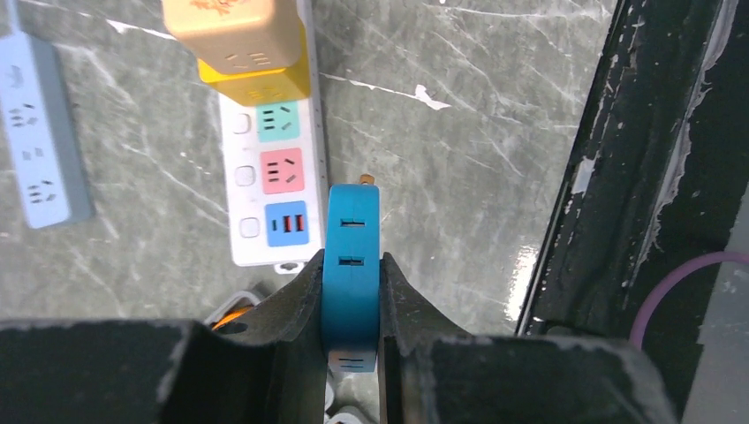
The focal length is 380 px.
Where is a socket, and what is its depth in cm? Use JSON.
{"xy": [279, 114], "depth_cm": 30.2}
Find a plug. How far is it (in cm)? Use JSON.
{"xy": [37, 123], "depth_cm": 33.5}
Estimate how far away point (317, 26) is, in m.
0.329
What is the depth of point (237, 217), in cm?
30.7
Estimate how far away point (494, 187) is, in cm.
31.1
